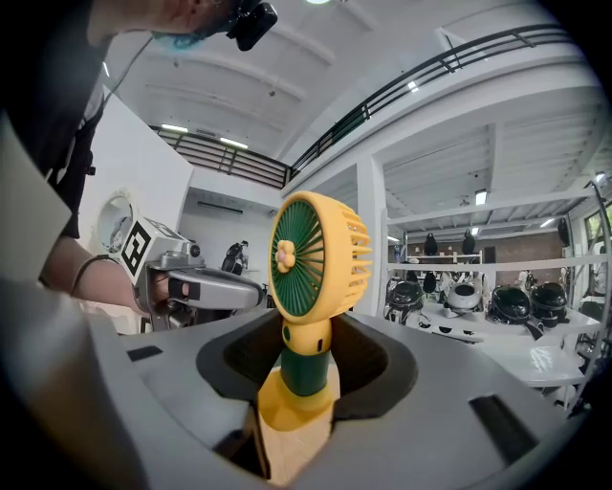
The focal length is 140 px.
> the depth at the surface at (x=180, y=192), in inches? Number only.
48.0
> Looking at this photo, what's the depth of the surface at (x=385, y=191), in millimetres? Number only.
2512
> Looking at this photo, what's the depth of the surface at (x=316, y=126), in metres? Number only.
3.831
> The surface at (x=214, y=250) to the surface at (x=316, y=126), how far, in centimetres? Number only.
477.2
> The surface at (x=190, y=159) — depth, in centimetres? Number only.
248.9
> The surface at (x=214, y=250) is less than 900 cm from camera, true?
Yes
